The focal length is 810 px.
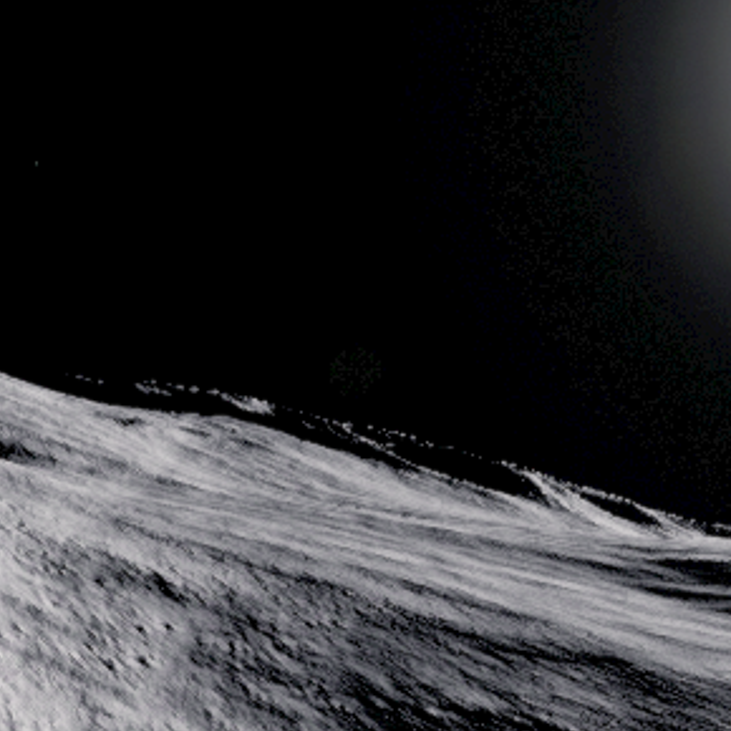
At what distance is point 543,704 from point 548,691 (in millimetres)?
3246

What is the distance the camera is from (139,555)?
73.3m

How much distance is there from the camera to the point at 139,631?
53.8m

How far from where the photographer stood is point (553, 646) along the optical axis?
80.0 m

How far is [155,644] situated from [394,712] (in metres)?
17.0

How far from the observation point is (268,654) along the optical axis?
58057 mm

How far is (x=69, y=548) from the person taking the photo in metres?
67.5

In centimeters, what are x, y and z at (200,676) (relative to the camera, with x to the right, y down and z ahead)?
(-1090, 2084, 5001)

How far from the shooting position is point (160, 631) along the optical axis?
5521 centimetres

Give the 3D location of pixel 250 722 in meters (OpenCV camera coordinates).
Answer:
(-7.01, 21.96, 46.39)

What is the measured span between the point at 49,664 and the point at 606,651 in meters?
58.0

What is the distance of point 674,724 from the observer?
63819 mm

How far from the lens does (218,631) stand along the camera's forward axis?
5949 centimetres

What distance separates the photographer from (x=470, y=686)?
63091mm

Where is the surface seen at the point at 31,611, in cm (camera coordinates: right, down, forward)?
(-2231, 1676, 4914)
